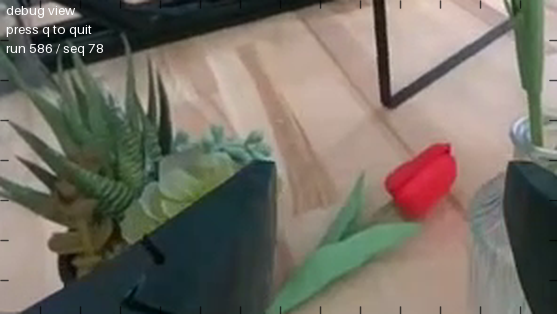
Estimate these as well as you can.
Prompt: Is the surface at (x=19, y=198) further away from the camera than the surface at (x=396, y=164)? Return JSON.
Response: {"value": false}

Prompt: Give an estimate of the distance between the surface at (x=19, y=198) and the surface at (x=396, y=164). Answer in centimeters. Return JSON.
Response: {"value_cm": 22}

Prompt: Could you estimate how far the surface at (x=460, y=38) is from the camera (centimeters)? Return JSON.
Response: {"value_cm": 51}

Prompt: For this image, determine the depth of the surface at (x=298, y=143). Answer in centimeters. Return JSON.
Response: {"value_cm": 43}

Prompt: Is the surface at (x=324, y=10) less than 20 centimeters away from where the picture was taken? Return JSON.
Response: {"value": false}

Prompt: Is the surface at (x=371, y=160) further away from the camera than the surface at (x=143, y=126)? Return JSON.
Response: {"value": true}

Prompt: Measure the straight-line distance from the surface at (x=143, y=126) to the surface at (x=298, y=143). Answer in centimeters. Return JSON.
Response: {"value_cm": 15}

